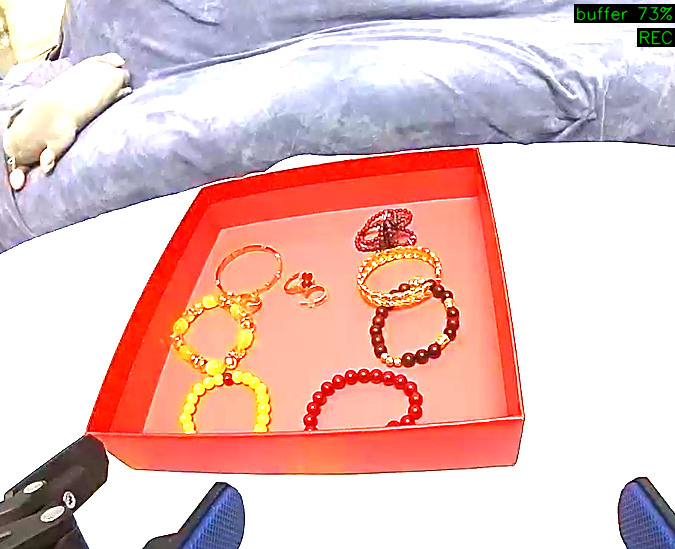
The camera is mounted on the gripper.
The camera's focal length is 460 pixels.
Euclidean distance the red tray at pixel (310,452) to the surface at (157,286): 186 mm.
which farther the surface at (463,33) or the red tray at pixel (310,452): The surface at (463,33).
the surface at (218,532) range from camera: 88 mm.
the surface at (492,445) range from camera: 190 mm.
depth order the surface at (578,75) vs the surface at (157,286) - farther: The surface at (578,75).
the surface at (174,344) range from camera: 332 mm.
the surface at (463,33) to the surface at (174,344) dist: 853 mm.
